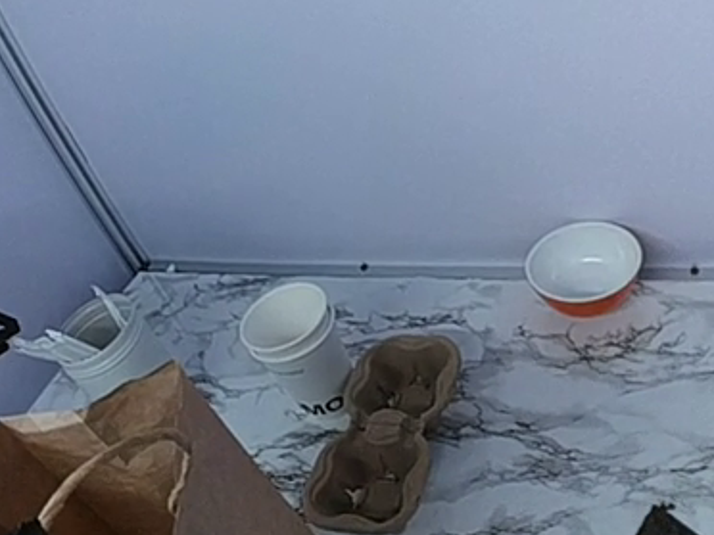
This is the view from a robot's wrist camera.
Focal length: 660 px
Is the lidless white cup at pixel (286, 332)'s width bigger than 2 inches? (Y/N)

Y

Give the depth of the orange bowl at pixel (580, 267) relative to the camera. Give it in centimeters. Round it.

65 centimeters

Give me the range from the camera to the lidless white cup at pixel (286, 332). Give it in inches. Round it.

25 inches

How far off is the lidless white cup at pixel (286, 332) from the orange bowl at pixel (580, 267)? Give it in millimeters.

306 millimeters

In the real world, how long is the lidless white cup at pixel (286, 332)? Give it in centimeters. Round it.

12 centimeters

